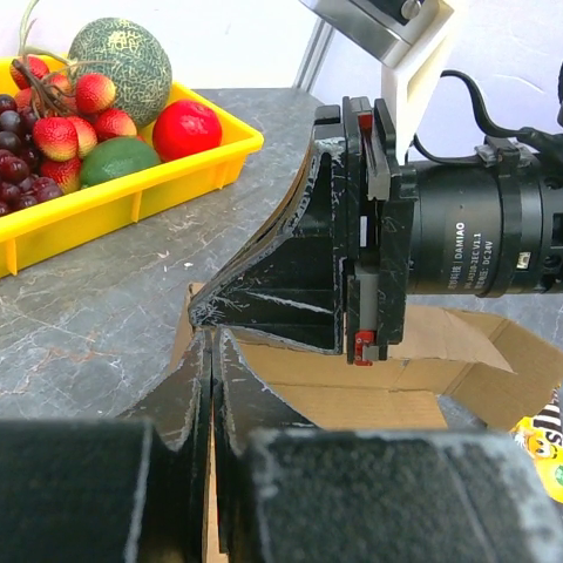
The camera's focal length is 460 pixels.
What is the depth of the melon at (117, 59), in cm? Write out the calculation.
Actual size ≈ 11.2 cm
Opposite edges: (80, 32), (168, 97)
Size in pixels = sqrt((168 - 80)^2 + (97 - 32)^2) = 109 px
Distance from the camera = focal length * actual size / size in pixels = 460 * 11.2 / 109 = 47.3 cm
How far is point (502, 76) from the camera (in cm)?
65.6
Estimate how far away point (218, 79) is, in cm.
77.9
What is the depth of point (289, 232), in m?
0.193
